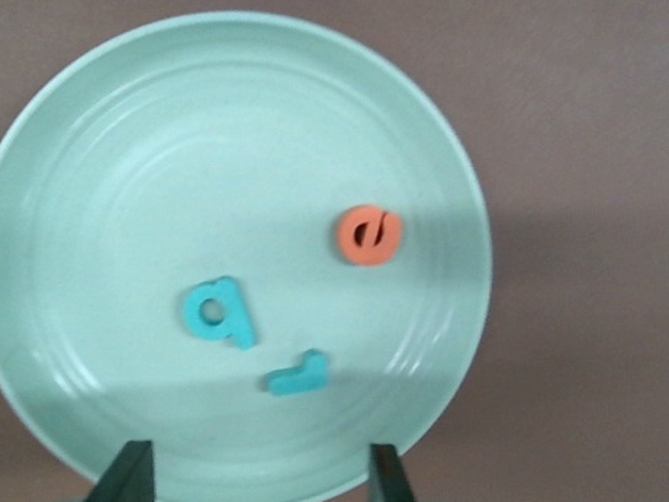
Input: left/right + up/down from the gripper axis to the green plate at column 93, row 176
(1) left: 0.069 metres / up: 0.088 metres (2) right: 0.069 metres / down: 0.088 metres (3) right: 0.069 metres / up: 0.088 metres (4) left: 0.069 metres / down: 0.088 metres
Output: 1
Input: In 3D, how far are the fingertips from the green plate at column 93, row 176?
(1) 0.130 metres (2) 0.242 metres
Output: 1
